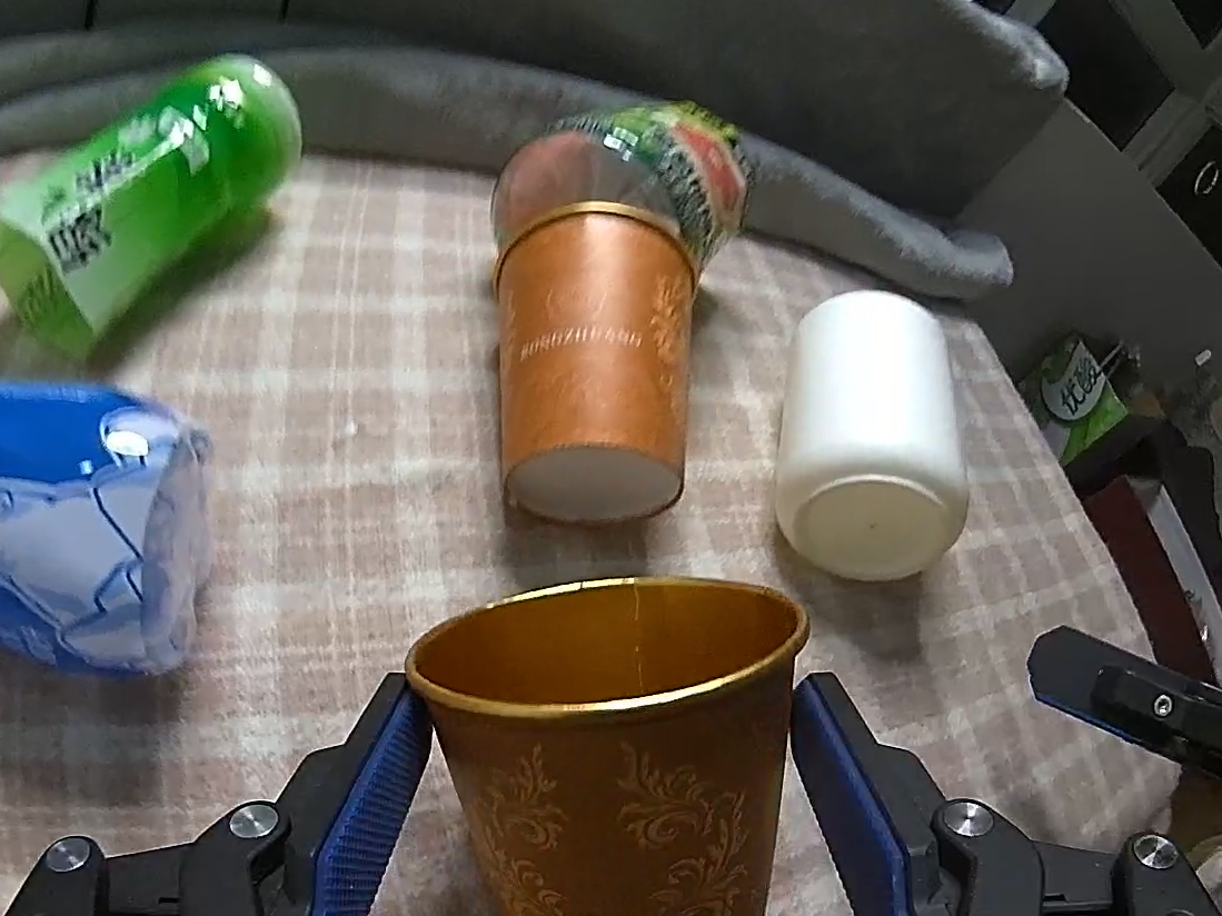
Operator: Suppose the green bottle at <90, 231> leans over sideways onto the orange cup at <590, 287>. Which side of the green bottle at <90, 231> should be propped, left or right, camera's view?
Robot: right
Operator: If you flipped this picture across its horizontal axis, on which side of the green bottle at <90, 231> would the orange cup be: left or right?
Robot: right
